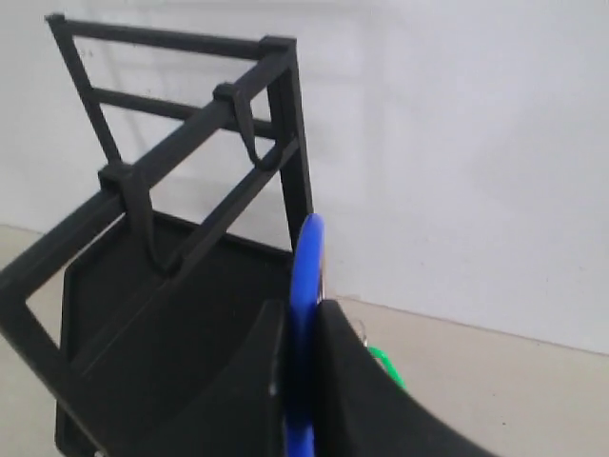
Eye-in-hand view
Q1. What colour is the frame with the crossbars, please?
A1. Black

Q2. closer one? the spot at (x=347, y=63) / the spot at (x=453, y=291)
A2. spot at (x=347, y=63)

Q3. depth from camera for the spot at (x=494, y=81)
Use centimetres. Leave out the unit.
A3. 37.5

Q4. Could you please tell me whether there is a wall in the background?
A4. Yes, there is a wall in the background.

Q5. What's the depth of the spot located at (x=306, y=277) in this frame in centimetres? Leave out the unit.
A5. 11.7

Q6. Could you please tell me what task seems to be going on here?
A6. Hanging a blue item on a rack

Q7. Checking: how far is the hooks located at (x=245, y=119) from my camera right now in centimetres? Leave out the unit.
A7. 26.1

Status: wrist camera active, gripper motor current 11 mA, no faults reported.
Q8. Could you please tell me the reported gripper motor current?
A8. 11 mA

